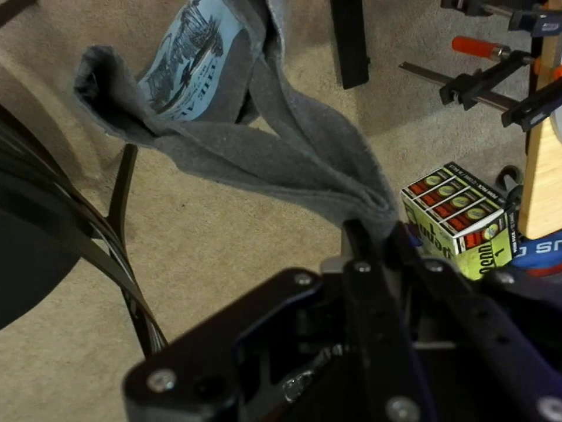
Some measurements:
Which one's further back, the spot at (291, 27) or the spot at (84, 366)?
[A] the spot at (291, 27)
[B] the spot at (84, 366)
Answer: [B] the spot at (84, 366)
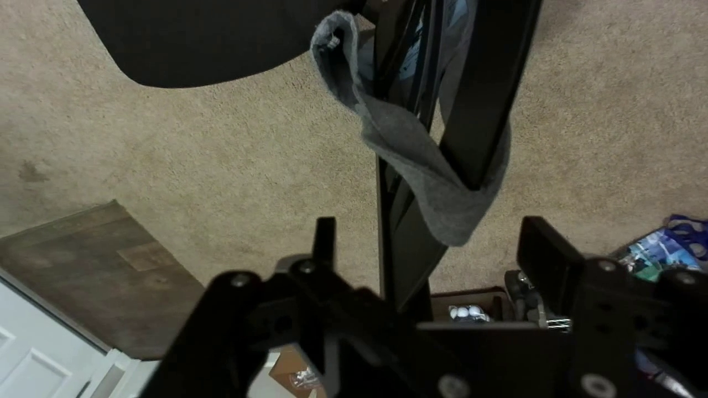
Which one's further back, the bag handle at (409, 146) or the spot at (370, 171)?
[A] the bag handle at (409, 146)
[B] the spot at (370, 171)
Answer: [B] the spot at (370, 171)
